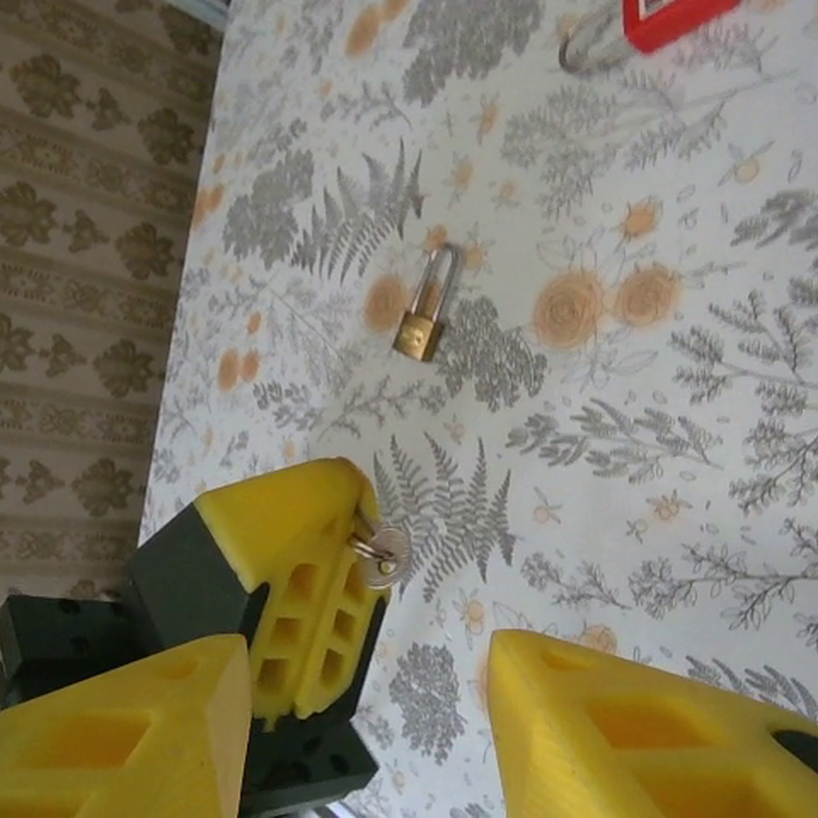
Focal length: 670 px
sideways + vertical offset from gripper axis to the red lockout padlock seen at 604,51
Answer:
right: 0.128 metres / up: 0.095 metres
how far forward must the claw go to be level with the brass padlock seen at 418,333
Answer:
0.318 metres
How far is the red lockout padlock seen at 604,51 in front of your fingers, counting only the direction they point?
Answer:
0.321 metres
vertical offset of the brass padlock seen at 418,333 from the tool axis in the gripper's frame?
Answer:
down: 0.059 metres
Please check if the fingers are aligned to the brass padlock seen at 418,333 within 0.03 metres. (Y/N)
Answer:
N
